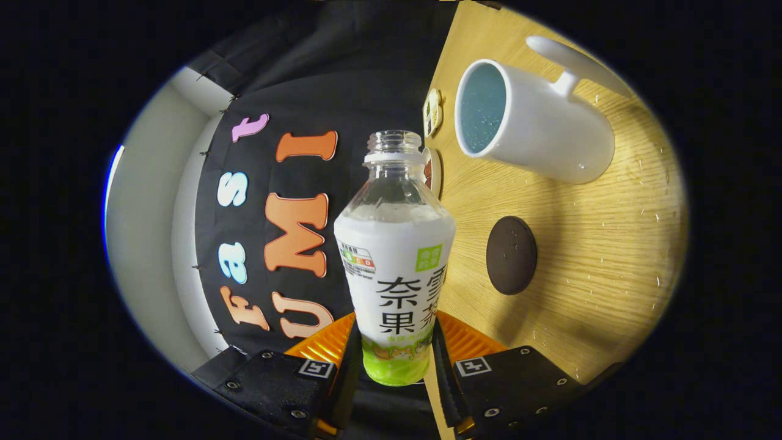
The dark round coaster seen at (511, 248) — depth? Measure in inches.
8.2 inches

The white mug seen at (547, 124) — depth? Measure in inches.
2.4 inches

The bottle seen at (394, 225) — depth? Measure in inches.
3.0 inches

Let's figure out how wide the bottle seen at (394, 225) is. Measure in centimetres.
5.0 centimetres

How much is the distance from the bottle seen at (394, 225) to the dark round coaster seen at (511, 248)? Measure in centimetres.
19.3 centimetres

